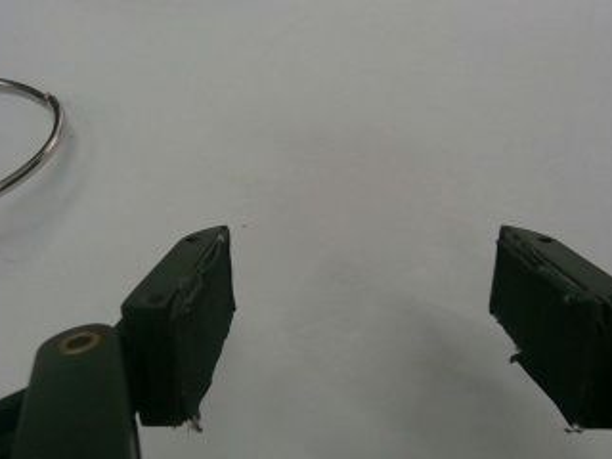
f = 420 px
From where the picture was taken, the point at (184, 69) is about 18.6 centimetres away.
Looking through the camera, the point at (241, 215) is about 14.8 centimetres away.
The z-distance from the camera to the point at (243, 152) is 16.2 centimetres.
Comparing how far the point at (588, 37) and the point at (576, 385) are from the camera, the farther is the point at (588, 37).
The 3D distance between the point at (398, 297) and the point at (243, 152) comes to 8.0 centimetres.
